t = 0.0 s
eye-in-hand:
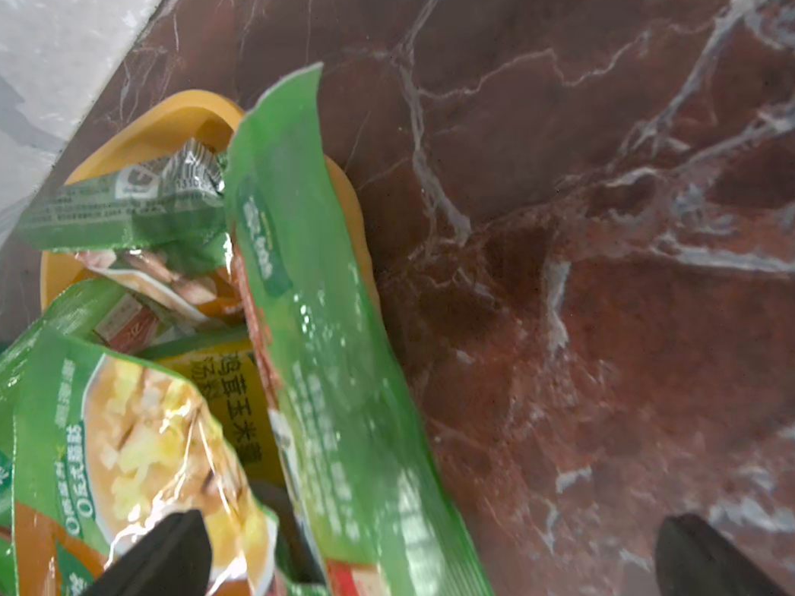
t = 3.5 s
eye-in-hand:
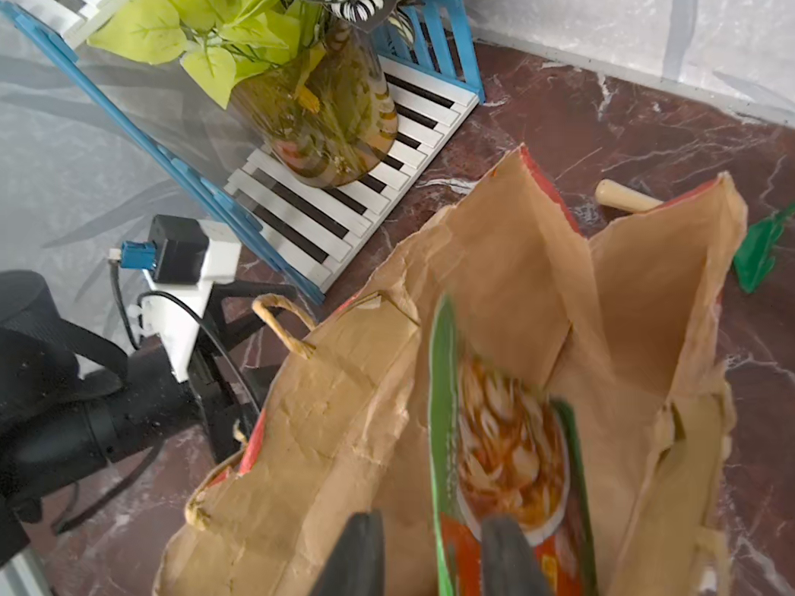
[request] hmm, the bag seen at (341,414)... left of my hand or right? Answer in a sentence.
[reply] For the bag seen at (341,414), it's left.
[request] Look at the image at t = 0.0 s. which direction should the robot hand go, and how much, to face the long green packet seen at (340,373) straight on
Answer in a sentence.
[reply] You'd go 0.019 m to the left and 0.018 m up.
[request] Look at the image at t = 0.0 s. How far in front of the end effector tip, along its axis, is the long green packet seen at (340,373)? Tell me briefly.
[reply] Estimated 0.020 m.
